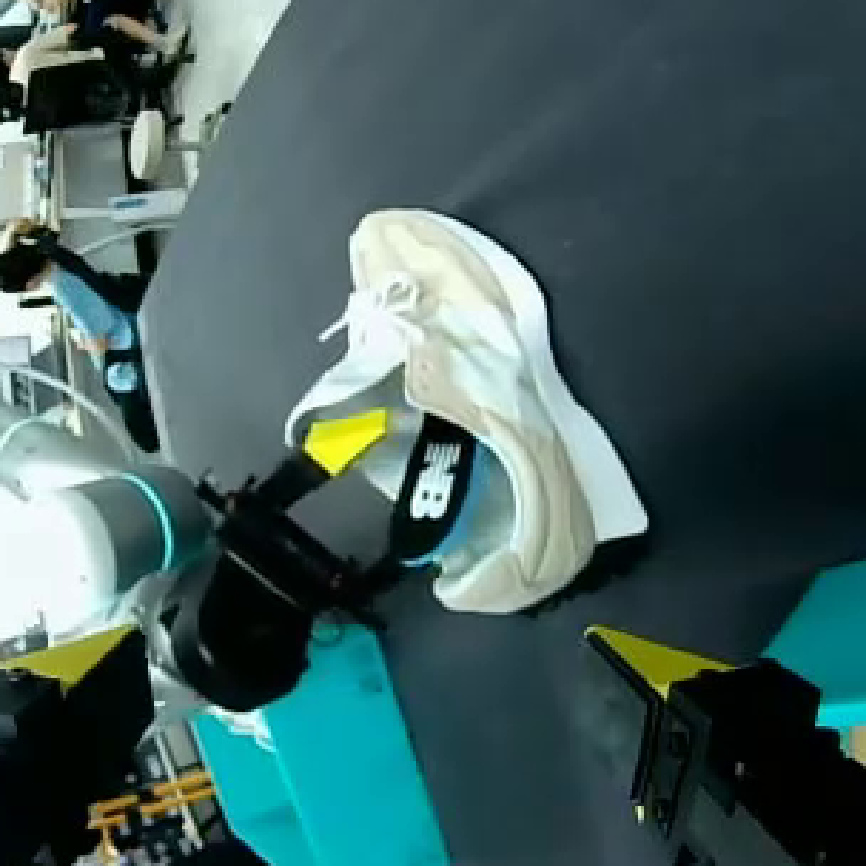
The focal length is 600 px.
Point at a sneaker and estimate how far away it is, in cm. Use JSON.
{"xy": [442, 323], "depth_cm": 33.2}
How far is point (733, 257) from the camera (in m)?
0.253
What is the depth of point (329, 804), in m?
0.484
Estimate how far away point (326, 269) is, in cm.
56.7
